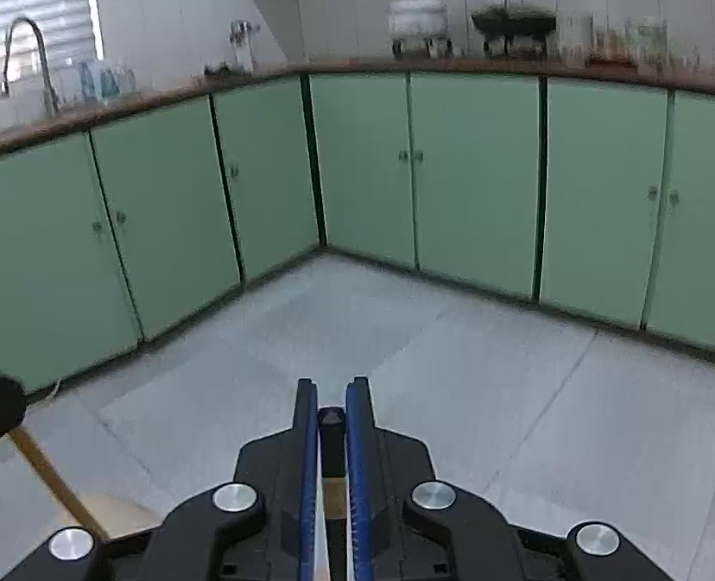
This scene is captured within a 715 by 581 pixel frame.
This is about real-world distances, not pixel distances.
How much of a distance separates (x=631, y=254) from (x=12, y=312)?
1.760 metres

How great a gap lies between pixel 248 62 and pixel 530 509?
6.724 ft

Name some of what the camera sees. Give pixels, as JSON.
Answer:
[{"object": "black chopstick", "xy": [338, 577]}]

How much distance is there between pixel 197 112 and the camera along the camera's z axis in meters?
1.579

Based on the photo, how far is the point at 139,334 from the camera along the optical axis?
1.591m

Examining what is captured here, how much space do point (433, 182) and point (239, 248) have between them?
722 millimetres

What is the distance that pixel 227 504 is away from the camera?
75mm

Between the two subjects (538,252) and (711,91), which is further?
(538,252)

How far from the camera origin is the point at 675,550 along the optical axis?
0.833 m

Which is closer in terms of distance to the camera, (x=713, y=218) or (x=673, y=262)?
(x=713, y=218)

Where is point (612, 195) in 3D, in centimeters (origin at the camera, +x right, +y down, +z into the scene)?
(71.1, -25.3, 133.4)

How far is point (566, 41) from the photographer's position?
4.323 feet

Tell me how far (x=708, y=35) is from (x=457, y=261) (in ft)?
3.988

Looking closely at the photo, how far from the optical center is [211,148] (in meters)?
1.658

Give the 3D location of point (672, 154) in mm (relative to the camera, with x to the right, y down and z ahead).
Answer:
(820, -337, 1165)

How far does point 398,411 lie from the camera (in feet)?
4.380

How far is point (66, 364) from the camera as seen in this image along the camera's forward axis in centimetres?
142.9

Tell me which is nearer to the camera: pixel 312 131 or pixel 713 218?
pixel 713 218
